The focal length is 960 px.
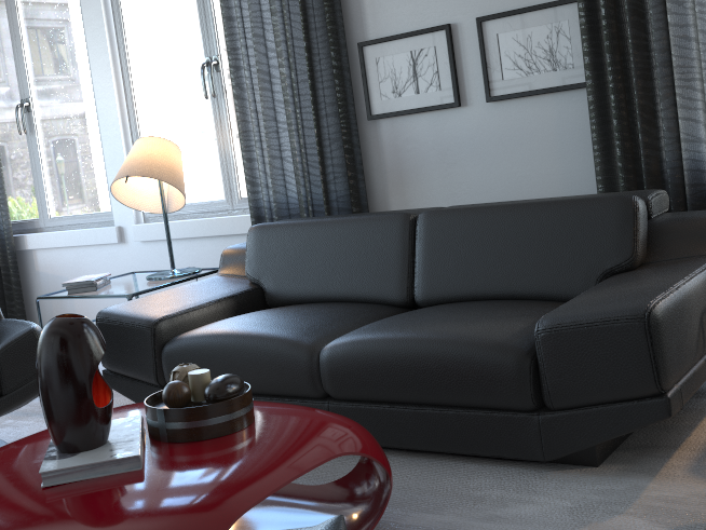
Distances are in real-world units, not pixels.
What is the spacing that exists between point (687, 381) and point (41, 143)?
3991 millimetres

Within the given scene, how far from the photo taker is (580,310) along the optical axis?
2338 mm

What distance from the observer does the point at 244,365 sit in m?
2.87

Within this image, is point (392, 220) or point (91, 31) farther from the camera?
point (91, 31)

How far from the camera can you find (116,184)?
397cm

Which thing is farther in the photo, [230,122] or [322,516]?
[230,122]

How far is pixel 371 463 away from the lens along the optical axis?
230cm

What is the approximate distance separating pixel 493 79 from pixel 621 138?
0.58 m

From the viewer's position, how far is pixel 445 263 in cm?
311

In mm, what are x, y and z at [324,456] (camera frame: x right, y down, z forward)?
(-59, 386, 1964)

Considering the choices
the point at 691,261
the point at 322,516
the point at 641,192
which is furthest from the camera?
the point at 641,192

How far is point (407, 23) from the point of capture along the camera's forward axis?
3.83m

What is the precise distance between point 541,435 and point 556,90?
1575 mm

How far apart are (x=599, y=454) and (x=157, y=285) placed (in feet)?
6.77

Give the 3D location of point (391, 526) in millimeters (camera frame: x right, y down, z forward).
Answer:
(85, 592, 2222)

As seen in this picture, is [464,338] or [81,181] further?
[81,181]

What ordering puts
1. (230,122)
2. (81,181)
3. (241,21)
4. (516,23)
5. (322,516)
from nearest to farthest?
(322,516) < (516,23) < (241,21) < (230,122) < (81,181)

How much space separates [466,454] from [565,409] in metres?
0.36

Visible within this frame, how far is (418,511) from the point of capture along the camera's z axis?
2.29m

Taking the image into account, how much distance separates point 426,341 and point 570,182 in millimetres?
1330

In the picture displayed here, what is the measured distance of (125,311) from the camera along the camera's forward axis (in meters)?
3.20

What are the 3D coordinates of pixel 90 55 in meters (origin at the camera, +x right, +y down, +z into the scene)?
(-1.37, -1.09, 4.85)

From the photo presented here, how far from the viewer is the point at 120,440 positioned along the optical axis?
2.00 metres
